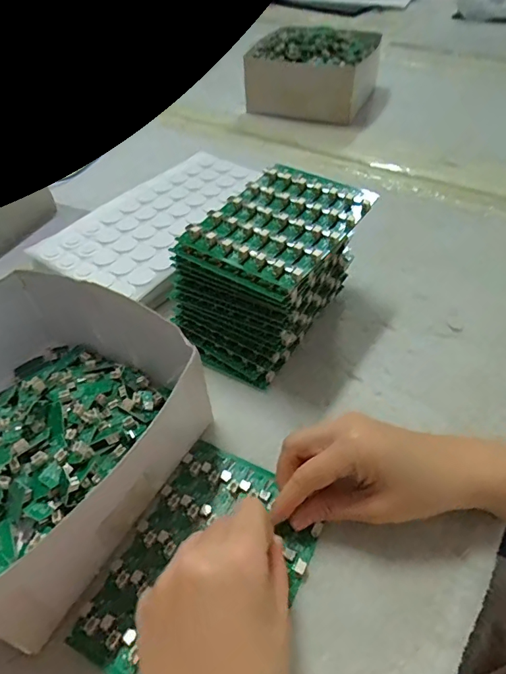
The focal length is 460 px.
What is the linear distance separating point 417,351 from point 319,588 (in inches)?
9.20

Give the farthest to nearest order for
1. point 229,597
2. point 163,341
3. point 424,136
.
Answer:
point 424,136
point 163,341
point 229,597

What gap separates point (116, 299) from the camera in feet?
1.238

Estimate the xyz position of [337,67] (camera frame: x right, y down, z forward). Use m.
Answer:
(0.140, -0.448, 0.764)

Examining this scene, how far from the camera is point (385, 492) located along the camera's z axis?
0.293 metres

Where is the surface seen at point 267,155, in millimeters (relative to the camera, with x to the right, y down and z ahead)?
(22, -282, 716)

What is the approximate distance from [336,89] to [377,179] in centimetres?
23.4

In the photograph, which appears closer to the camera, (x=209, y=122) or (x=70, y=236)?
(x=70, y=236)

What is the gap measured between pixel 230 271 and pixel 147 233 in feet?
0.672

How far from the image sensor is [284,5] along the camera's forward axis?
132.9 centimetres

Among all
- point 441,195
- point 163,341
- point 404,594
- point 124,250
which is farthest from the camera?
point 441,195

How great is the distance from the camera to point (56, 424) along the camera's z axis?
0.355 meters

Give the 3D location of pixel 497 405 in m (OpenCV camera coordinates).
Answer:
(0.215, 0.060, 0.404)

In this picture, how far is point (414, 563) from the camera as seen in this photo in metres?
0.319

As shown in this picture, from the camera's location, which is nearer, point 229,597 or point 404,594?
point 229,597

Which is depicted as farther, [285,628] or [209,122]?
[209,122]

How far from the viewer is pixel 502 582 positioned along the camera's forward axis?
0.486 meters

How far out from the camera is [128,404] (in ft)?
1.203

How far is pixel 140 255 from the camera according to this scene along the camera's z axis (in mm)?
500

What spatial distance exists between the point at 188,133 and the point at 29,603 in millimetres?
732

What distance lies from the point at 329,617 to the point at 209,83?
979 mm

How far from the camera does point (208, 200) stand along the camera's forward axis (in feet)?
1.900

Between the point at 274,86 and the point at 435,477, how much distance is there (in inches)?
29.22
